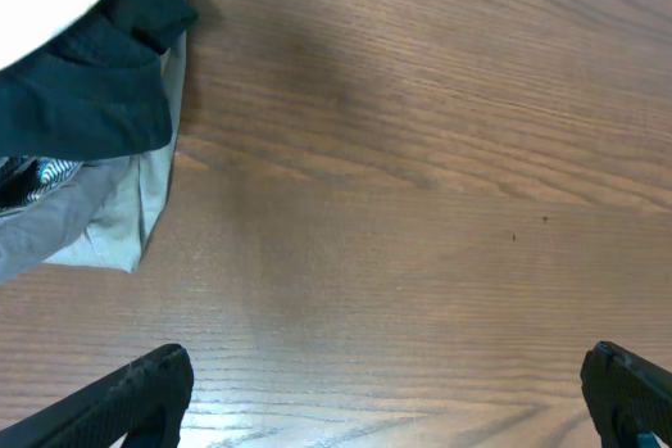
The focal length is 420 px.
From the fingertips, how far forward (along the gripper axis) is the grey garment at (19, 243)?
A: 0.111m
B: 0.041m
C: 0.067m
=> A
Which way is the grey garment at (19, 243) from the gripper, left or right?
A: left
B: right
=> A
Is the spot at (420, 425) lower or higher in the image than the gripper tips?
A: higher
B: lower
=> B
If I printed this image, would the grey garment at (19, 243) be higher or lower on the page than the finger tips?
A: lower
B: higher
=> B
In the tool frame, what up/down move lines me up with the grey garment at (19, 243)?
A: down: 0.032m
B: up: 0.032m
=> A
